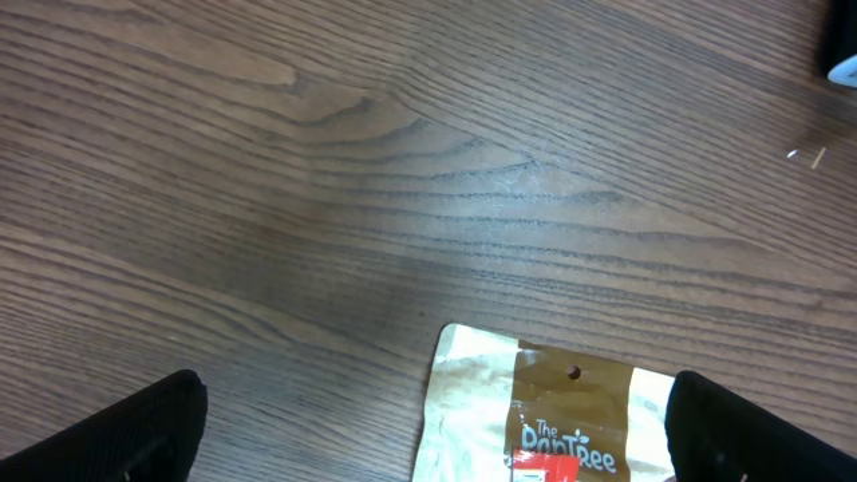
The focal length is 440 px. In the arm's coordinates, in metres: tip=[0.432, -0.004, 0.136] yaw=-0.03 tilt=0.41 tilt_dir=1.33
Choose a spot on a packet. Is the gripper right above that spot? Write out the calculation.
Packet: pixel (525, 396)
Going straight down, the gripper lands at: (405, 287)
Offset right in the picture ≈ 0.068 m
Offset up in the picture ≈ -0.062 m
Picture right, in the arm's axes = (cos(yaw), sin(yaw)) = (cos(-0.03), sin(-0.03)) = (1.000, -0.030)
Picture up, in the arm's axes = (-sin(yaw), cos(yaw)) = (0.030, 1.000)
Move = offset right × picture right + offset up × picture up = 0.068 × (1.000, -0.030) + (-0.062) × (0.030, 1.000) = (0.066, -0.064) m
New position = tip + move = (0.432, -0.004) + (0.066, -0.064) = (0.498, -0.068) m
Distance to move = √(0.066² + (-0.064)²) = 0.092 m
Lined up (within 0.02 m)? 0.092 ≥ 0.02, so no
